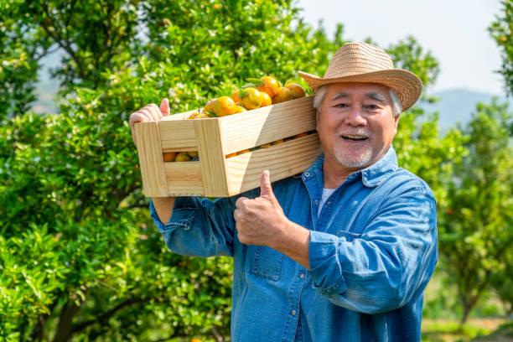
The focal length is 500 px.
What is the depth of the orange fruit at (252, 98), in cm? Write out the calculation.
Edge pixels: (249, 87), (249, 110)
Real size: about 9.5 cm
Size in pixels = 110 - 87 = 23 px
Depth = focal length * real size / size in pixels = 500 * 9.5 / 23 = 206.5 cm
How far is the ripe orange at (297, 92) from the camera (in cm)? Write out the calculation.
Edge pixels: (292, 82), (299, 98)
Real size: about 8.1 cm
Size in pixels = sqrt((299 - 292)^2 + (98 - 82)^2) = 17 px
Depth = focal length * real size / size in pixels = 500 * 8.1 / 17 = 238.2 cm
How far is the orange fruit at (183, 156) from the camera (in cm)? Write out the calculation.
Edge pixels: (175, 158), (190, 158)
Real size: about 6.2 cm
Size in pixels = 190 - 175 = 15 px
Depth = focal length * real size / size in pixels = 500 * 6.2 / 15 = 206.7 cm
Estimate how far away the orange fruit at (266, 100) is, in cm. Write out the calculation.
Edge pixels: (263, 91), (263, 107)
Real size: about 6.7 cm
Size in pixels = 107 - 91 = 16 px
Depth = focal length * real size / size in pixels = 500 * 6.7 / 16 = 209.4 cm
